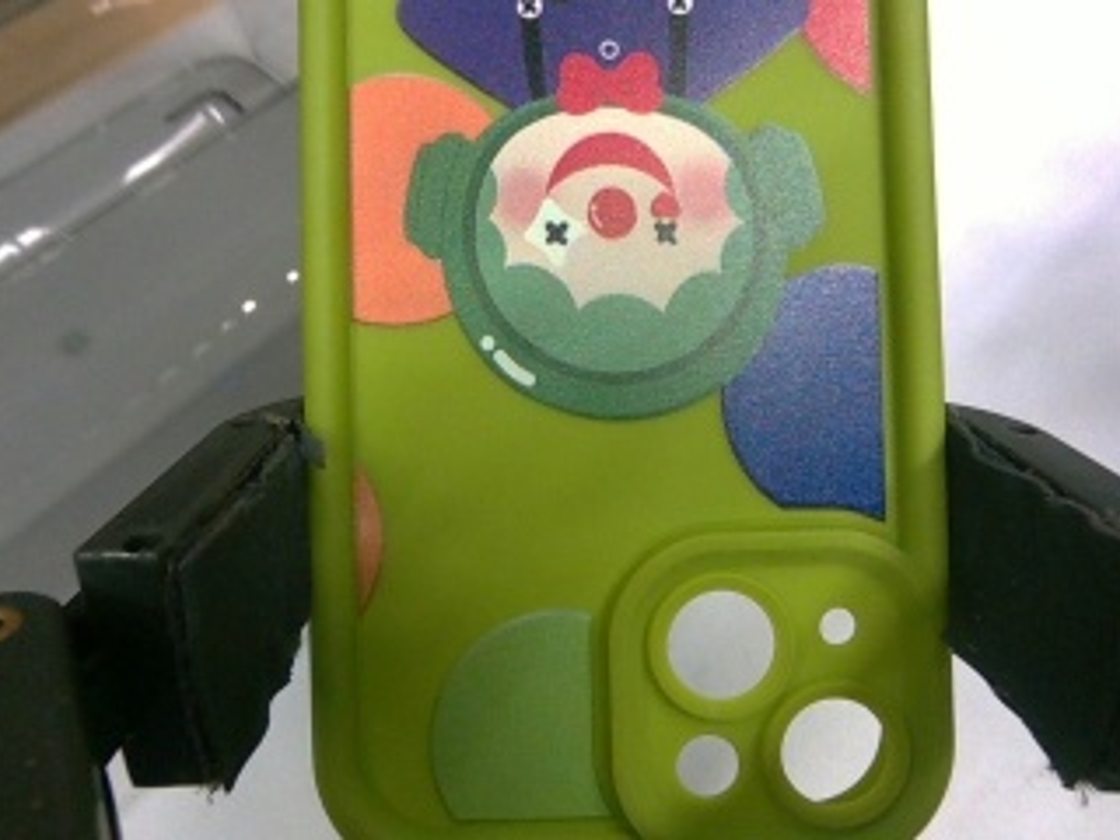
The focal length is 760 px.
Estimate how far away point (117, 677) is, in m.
0.063
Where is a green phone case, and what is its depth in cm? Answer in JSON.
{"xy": [624, 323], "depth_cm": 8.2}
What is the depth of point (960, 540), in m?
0.081
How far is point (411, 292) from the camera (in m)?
0.083
